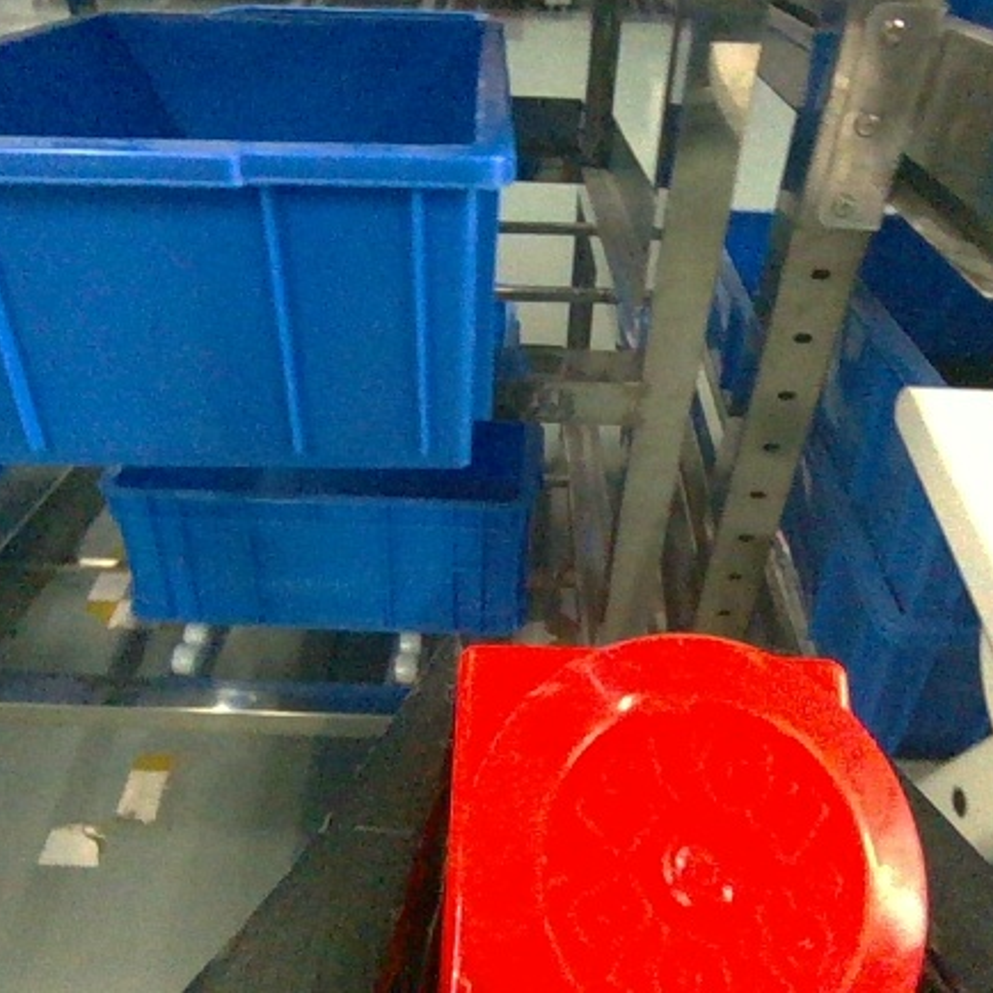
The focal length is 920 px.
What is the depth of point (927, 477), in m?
0.497
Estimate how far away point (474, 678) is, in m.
0.073
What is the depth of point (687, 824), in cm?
6.4
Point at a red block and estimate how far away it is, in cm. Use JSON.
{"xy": [673, 833], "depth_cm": 6.4}
